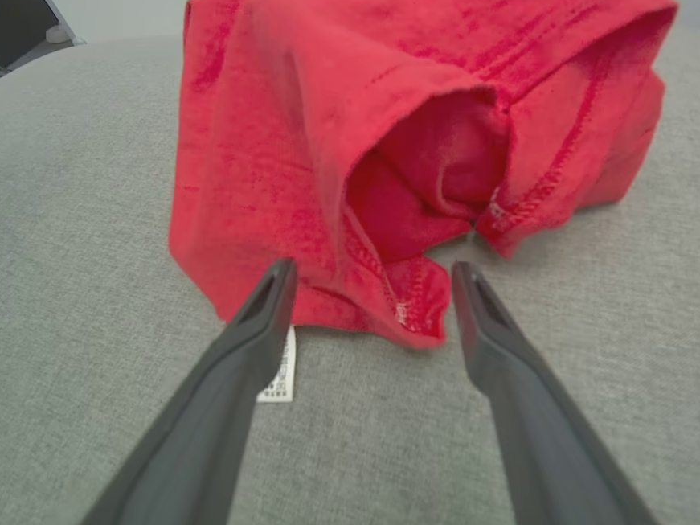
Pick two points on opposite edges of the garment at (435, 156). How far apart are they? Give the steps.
Actual size ≈ 17.8 cm
Edge pixels: (177, 156), (644, 156)
Size in pixels = 644 - 177 = 467 px
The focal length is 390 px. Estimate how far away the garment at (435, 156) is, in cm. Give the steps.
Depth = focal length × actual size / size in pixels = 390 × 17.8 / 467 = 14.9 cm
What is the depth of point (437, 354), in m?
0.141
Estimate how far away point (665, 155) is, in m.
0.182
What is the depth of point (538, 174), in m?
0.121
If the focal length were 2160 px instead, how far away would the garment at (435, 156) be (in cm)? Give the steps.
Depth = focal length × actual size / size in pixels = 2160 × 17.8 / 467 = 82.3 cm
